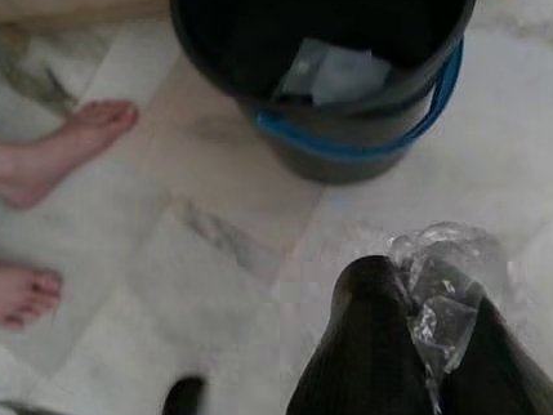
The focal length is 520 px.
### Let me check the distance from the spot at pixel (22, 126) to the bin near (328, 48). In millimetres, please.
503mm

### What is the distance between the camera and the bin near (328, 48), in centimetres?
74.8cm

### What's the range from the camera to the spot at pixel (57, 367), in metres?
0.748m

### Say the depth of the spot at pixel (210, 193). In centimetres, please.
77.7cm

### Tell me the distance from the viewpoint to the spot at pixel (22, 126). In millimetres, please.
875mm

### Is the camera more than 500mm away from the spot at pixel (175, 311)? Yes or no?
yes

